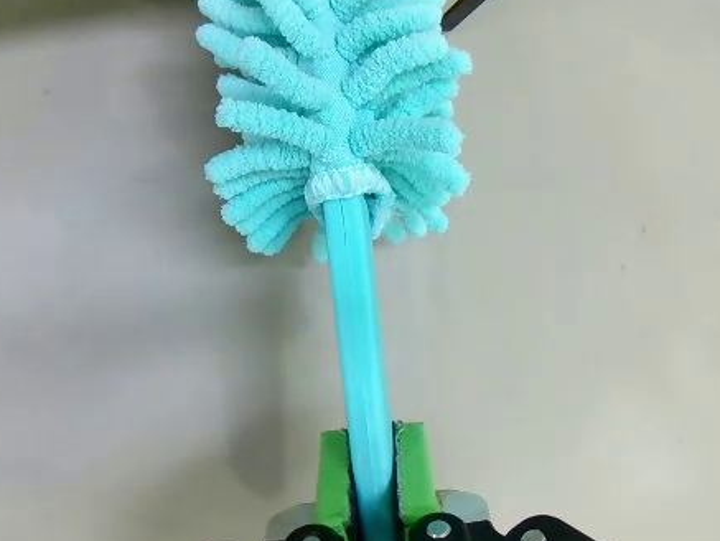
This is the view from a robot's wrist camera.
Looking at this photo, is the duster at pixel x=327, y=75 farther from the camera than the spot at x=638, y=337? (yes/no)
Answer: No
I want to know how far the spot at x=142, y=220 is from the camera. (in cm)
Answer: Close to 19.4 centimetres.
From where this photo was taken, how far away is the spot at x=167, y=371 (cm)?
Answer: The depth is 19.3 centimetres.
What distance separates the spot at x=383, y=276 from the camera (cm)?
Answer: Maybe 22.4 centimetres.
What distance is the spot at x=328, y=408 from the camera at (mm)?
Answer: Its depth is about 213 millimetres.
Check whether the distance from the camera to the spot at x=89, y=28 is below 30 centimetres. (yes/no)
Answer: Yes
